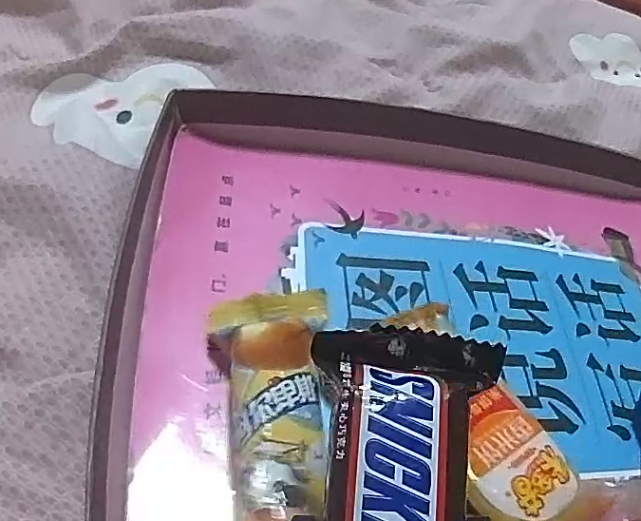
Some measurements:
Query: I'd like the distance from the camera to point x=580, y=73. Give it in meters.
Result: 0.396 meters
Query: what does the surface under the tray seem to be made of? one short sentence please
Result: it seems to be made of soft fabric.
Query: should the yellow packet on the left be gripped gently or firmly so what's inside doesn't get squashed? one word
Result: gently
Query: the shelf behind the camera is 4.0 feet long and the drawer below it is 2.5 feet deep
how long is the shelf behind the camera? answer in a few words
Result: 4.0 feet
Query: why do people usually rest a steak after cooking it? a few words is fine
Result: to keep the juices in
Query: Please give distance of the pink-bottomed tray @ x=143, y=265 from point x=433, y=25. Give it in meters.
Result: 0.263 meters
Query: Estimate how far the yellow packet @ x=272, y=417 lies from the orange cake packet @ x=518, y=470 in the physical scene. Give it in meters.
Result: 0.071 meters
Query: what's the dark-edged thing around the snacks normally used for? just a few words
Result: holding or carrying small items
